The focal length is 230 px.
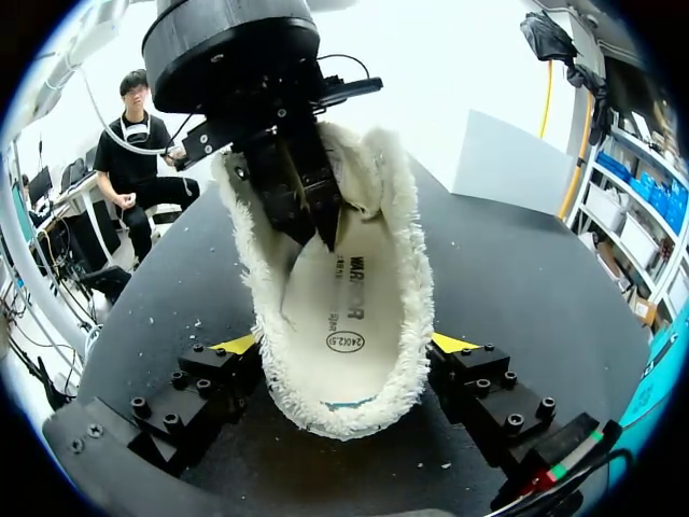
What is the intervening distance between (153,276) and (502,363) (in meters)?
0.246

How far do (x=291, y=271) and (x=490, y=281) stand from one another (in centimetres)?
16.4

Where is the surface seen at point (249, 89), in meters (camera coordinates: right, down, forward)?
(-0.050, -0.085, 0.086)

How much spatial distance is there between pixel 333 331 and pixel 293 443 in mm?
61

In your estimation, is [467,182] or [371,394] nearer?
[371,394]

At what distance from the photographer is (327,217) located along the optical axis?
13.8cm

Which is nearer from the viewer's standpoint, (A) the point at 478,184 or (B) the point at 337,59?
(A) the point at 478,184

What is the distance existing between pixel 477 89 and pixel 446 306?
5.114 feet

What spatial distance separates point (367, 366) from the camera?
0.092 metres

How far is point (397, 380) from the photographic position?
0.075 metres

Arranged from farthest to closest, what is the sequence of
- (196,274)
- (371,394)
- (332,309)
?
(196,274) → (332,309) → (371,394)

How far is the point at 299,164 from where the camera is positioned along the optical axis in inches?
4.73

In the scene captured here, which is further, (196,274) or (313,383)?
(196,274)

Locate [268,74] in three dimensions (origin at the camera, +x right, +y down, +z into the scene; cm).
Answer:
(-3.9, -9.3, 8.4)

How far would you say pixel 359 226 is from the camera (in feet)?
0.488

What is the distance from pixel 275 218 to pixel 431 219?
18.4cm

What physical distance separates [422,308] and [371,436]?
0.221ft

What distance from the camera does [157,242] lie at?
0.612ft

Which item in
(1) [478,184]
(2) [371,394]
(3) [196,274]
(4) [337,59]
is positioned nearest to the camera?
(2) [371,394]

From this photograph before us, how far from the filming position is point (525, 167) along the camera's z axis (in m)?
0.280

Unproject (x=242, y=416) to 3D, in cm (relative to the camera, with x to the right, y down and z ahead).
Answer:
(-5.1, 8.0, 8.4)

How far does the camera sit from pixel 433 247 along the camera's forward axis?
0.204 meters

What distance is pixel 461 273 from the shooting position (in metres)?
0.177
